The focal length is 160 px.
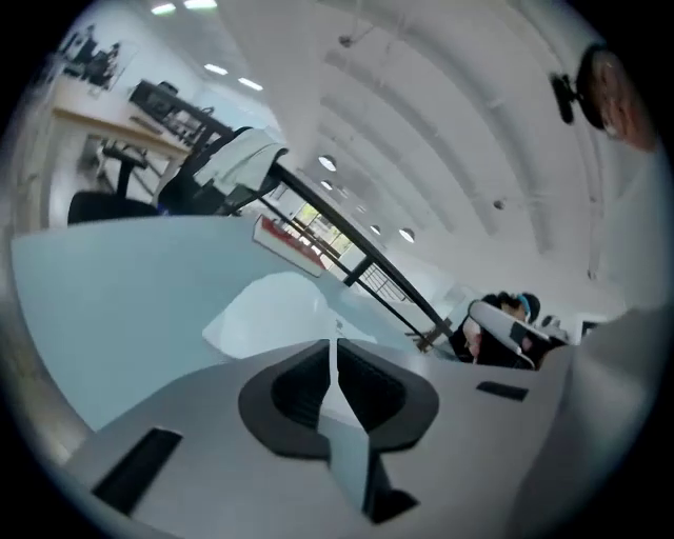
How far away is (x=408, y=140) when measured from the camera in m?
2.907

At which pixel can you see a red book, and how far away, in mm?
[290, 240], 529 mm

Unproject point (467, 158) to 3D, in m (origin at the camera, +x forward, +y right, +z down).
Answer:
(2.212, 2.555, -2.103)

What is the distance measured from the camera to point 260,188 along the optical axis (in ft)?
2.134

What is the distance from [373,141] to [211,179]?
14.733ft

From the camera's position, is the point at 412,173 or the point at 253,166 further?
the point at 412,173

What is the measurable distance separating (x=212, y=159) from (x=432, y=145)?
369.5 centimetres

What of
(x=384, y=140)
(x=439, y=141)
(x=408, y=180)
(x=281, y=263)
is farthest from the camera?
(x=408, y=180)

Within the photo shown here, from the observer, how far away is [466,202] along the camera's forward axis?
10.271 feet

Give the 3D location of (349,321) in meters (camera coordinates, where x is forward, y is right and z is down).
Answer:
(0.481, 0.041, 0.175)

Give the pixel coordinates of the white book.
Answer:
(276, 316)

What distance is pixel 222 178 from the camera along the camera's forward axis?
59.0cm

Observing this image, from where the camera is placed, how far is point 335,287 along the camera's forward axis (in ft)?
2.224

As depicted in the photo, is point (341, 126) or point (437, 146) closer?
point (437, 146)

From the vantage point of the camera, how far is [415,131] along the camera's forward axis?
2.437m

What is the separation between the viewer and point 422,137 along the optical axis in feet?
7.907

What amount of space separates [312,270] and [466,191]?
164.55 inches

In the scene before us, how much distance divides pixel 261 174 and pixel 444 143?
11.965 ft

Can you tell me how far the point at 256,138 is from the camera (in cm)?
63.8
